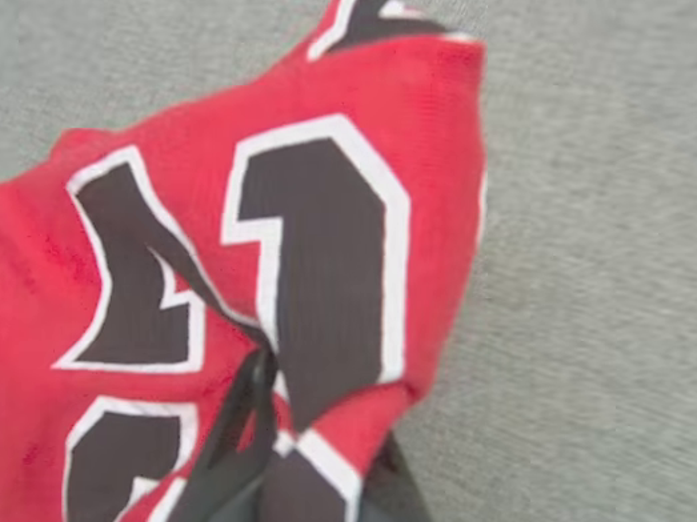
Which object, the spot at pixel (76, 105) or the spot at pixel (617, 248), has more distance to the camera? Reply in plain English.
The spot at pixel (76, 105) is the more distant one.

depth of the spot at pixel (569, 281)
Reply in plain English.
It's 19.4 cm away.

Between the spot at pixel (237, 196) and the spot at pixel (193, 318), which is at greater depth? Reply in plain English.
The spot at pixel (193, 318), it's more distant.

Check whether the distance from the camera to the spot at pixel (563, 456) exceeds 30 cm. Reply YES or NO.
NO

